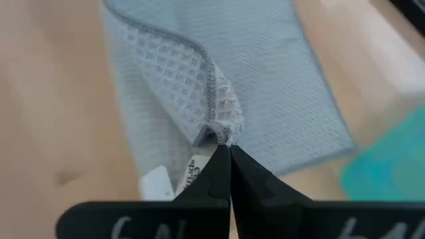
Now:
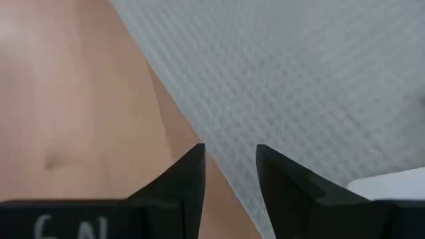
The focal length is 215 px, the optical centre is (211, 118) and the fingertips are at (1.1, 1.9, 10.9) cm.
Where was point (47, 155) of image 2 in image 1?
[56, 172]
